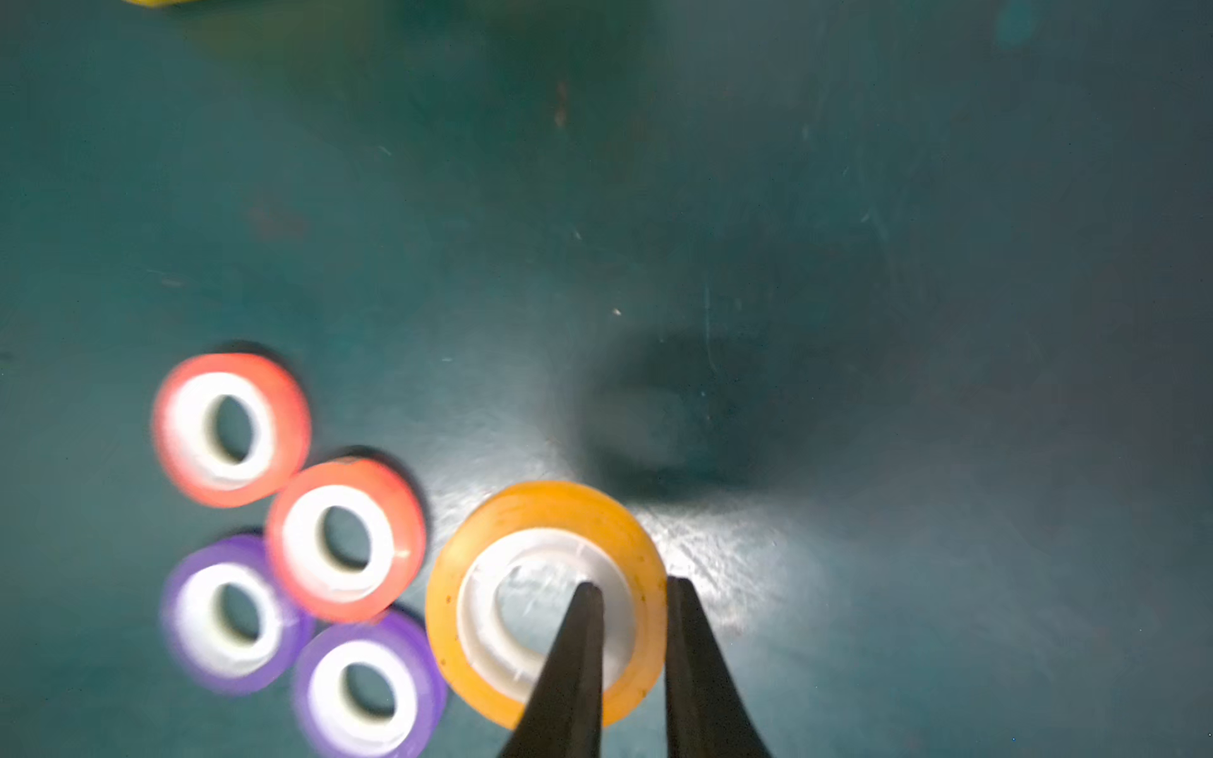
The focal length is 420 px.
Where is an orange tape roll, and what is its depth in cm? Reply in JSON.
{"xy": [225, 482], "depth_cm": 15.8}
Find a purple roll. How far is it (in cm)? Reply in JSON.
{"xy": [234, 664], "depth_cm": 16.2}
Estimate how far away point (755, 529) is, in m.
0.147
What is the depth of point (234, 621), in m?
0.169
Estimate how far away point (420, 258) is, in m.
0.152
